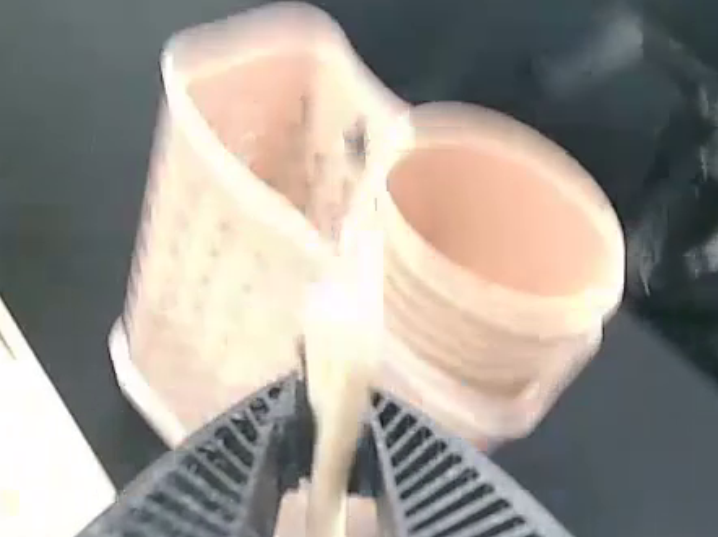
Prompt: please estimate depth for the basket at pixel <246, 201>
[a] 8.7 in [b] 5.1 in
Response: a

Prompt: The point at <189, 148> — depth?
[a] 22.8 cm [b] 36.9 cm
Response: a

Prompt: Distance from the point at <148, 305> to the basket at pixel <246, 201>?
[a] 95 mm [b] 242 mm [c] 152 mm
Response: a

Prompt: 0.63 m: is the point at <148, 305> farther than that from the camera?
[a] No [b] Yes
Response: a

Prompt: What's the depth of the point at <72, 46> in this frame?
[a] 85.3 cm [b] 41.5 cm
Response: b

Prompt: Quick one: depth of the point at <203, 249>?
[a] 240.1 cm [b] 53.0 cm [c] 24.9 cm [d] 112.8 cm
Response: c

